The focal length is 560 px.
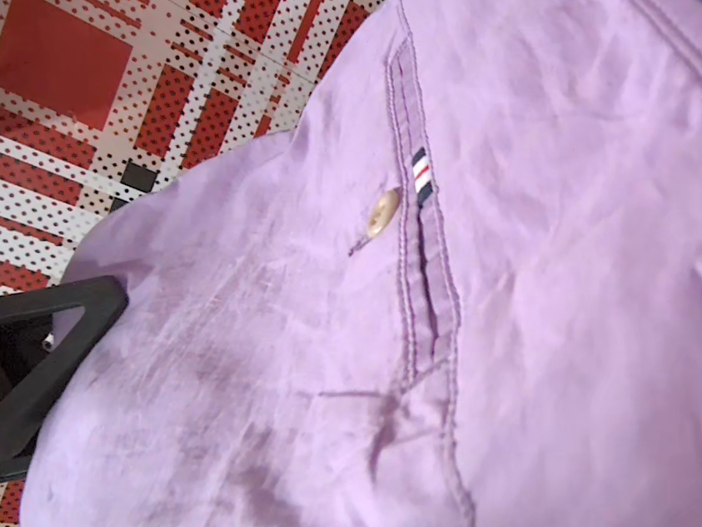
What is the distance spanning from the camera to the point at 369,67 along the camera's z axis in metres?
0.227

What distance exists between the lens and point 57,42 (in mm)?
513

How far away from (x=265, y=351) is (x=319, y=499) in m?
0.068

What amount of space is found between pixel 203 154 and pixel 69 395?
0.311m

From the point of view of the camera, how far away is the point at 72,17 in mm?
508

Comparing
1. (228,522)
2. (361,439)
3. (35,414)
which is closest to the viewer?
(361,439)

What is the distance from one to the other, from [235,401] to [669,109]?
142mm

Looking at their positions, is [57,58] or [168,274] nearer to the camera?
[168,274]

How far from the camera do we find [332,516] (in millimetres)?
119

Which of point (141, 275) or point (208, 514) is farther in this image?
point (141, 275)

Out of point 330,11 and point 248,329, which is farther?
point 330,11

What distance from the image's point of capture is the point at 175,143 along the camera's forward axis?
0.546m

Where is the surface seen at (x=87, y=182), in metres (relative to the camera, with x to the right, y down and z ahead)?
(-0.203, -0.059, 0.548)

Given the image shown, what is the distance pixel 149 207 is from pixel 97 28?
25.1 centimetres

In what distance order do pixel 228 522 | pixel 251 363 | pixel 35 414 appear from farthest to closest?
pixel 35 414, pixel 251 363, pixel 228 522

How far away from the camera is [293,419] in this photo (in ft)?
0.498

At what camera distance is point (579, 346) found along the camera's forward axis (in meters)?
0.081

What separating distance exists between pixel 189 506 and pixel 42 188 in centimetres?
44.2

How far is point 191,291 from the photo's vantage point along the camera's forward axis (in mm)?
258

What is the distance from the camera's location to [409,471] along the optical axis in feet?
0.346

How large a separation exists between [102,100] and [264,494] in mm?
452

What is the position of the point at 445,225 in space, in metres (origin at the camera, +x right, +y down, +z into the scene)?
(0.023, -0.008, 0.133)

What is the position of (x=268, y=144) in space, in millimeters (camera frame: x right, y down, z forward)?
(-34, -51, 292)
